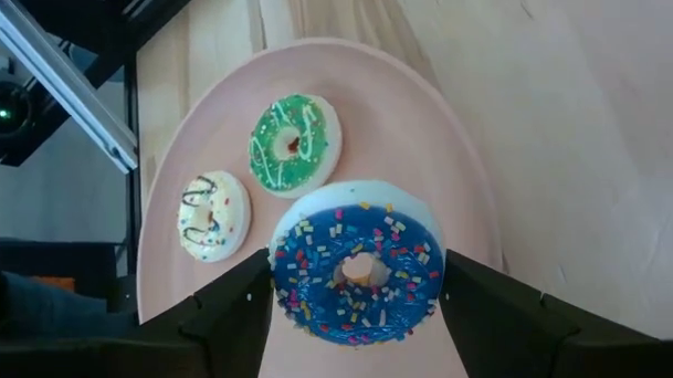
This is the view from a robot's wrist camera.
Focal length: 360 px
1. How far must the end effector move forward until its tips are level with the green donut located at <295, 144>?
Something like 6.7 centimeters.
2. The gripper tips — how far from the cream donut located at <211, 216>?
The gap is 10.4 centimeters.
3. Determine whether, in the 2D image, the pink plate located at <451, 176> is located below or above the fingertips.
In the 2D image, the pink plate located at <451, 176> is above the fingertips.
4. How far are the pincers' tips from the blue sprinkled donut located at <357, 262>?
About 1.2 centimeters.
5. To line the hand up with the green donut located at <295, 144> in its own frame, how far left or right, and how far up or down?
You'd move 2.2 centimeters left and 2.2 centimeters up.
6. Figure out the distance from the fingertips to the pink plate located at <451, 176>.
4.5 centimeters away.
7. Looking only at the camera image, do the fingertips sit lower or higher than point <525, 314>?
The fingertips are higher in the camera image.
